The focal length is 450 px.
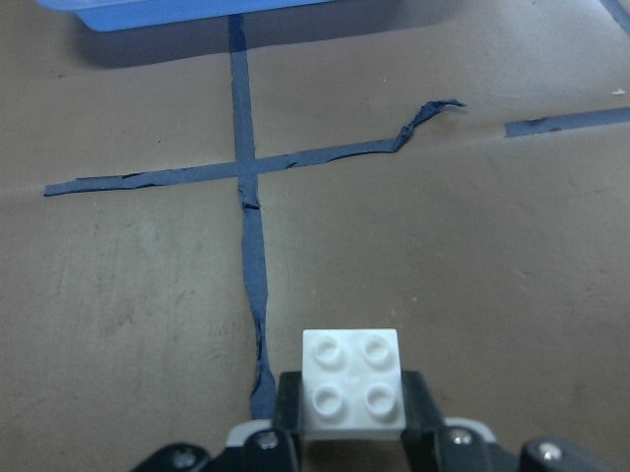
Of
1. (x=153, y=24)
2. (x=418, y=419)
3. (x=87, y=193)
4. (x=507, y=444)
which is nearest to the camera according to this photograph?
(x=418, y=419)

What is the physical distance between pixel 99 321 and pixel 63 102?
0.149 m

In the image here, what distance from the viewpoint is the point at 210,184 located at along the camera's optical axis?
0.744 ft

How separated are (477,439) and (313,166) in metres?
0.151

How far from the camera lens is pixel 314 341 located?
14.8 cm

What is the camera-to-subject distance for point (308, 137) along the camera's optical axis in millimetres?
240

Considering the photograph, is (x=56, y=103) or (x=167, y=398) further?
(x=56, y=103)

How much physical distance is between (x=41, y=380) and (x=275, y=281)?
0.099 meters

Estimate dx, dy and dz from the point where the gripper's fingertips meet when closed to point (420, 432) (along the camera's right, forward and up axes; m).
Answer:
(0.017, -0.035, 0.005)

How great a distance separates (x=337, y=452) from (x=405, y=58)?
218 mm

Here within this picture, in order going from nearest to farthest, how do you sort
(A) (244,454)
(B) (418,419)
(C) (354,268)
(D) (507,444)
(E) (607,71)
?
(A) (244,454) < (B) (418,419) < (D) (507,444) < (C) (354,268) < (E) (607,71)

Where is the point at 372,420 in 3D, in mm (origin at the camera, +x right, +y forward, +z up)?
(15, 132, -55)

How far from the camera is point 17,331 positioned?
189 mm

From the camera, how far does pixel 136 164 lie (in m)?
0.237

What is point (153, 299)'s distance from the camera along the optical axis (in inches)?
7.63

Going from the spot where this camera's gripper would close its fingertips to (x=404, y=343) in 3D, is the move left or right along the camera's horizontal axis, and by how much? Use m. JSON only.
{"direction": "right", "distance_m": 0.022}

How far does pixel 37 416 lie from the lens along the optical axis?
170 mm

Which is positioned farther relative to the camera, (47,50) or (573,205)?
(47,50)

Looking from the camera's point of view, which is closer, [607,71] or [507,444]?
[507,444]

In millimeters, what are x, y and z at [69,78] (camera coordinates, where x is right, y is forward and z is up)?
(-155, 279, 95)

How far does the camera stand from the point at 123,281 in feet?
0.654

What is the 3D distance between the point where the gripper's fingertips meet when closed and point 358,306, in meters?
0.041

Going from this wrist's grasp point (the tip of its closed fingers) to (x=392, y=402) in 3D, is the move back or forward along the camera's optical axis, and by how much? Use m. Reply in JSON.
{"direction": "back", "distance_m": 0.027}

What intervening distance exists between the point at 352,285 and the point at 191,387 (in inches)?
2.96

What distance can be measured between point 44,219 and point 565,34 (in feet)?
1.017

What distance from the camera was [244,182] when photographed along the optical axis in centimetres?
22.6

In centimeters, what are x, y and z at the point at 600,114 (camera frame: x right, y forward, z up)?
(14.7, 23.8, 6.2)
